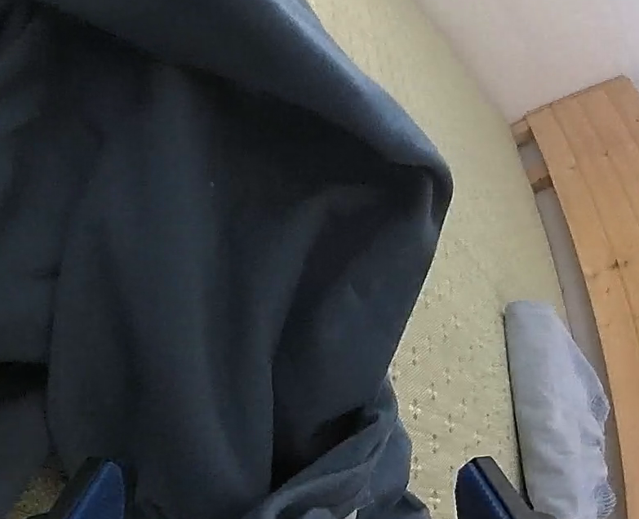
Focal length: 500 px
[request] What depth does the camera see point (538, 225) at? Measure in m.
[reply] about 1.21 metres
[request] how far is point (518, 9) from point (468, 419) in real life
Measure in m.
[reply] about 1.22 metres
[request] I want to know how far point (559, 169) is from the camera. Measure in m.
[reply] about 1.36 metres
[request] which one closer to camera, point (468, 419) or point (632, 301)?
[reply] point (468, 419)
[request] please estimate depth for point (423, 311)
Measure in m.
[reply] about 0.47 metres
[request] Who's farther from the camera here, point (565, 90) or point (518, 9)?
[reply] point (565, 90)
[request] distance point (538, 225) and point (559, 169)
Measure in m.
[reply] about 0.28 metres
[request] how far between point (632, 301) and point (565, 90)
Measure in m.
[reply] about 0.74 metres
